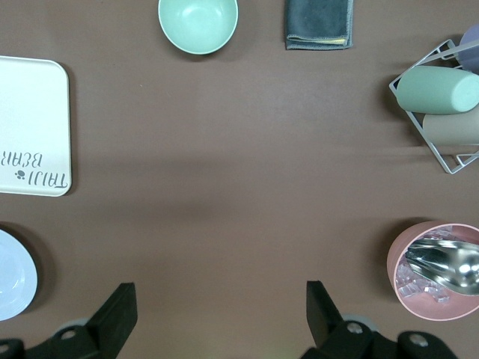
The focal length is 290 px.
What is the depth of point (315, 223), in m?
0.609
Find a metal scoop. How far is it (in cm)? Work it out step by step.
Position in the image: (446, 262)
Edge pixels: (441, 284), (445, 240)
Apparent size = sqrt((445 - 441)**2 + (284 - 240)**2) = 44 px
Real size ~ 9.0 cm
Distance = focal length * real size / apparent size = 290 * 9.0 / 44 = 59.3 cm
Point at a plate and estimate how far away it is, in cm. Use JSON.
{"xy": [19, 280], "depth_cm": 61.3}
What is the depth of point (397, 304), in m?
0.644
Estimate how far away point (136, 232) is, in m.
0.613
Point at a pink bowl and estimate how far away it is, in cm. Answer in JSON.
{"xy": [423, 306], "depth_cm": 57.6}
